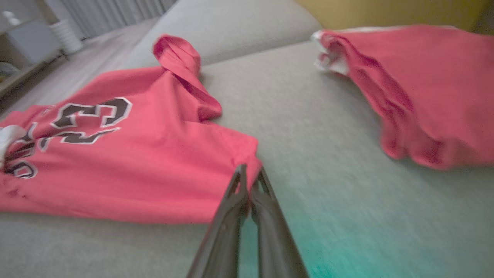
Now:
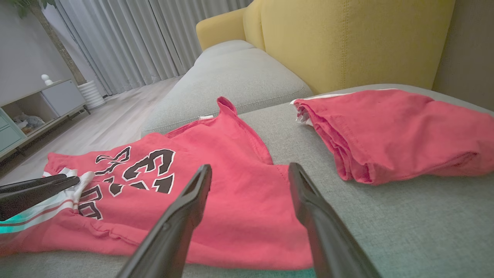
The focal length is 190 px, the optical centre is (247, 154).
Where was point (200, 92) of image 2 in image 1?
[187, 30]
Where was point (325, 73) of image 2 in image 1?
[346, 9]
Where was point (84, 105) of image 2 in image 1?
[60, 50]
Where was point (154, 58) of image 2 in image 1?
out of view
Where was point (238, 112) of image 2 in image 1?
[235, 56]
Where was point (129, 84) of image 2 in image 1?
[108, 24]
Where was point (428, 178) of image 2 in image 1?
out of view
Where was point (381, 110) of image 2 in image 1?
[449, 54]
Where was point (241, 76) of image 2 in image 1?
[239, 9]
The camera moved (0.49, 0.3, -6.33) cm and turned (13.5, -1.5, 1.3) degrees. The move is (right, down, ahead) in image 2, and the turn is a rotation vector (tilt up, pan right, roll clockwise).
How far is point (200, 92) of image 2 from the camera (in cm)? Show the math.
Same point in image 1: (187, 30)
Lens distortion: small
Corrected for the turn = (187, 30) rotated by (-13.5, 1.5, -1.3) degrees = (197, 88)
Disparity in y = 88 − 92 = -4 px, too small to triangulate
Depth by eye ≈ 63.1 cm
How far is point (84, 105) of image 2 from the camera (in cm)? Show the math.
Same point in image 1: (60, 50)
Lens distortion: too large to triangulate
Depth by eye ≈ 249.9 cm
